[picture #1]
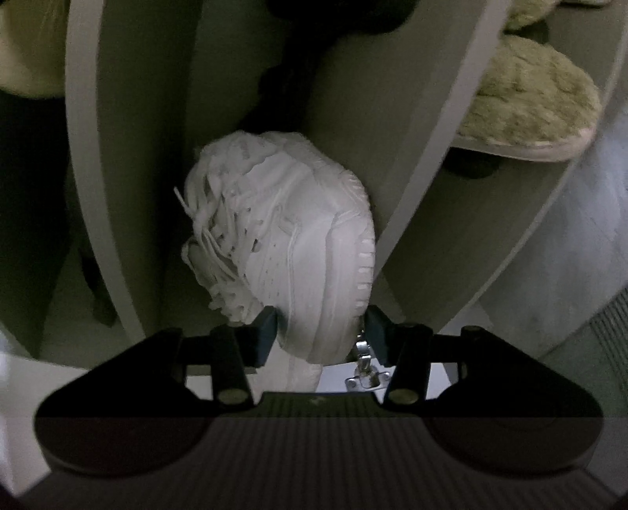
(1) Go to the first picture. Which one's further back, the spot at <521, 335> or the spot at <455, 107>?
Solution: spot at <521, 335>
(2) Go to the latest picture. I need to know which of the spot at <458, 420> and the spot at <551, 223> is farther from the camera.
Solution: spot at <551, 223>
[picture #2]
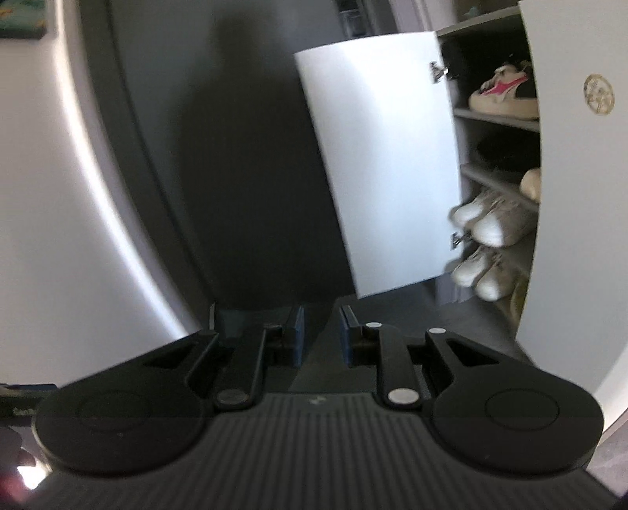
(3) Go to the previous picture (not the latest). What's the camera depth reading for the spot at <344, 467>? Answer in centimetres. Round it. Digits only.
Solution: 4
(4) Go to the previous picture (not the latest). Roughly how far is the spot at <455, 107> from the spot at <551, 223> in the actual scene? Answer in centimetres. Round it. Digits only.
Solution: 36
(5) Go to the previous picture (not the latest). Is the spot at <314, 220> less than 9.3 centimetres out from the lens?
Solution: No
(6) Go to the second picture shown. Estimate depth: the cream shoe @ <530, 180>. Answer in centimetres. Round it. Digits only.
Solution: 45
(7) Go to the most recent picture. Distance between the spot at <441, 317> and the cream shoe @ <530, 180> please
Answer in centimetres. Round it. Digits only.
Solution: 67
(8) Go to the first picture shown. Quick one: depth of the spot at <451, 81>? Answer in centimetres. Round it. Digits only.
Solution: 10
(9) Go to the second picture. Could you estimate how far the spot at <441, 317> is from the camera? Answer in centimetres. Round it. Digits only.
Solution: 99
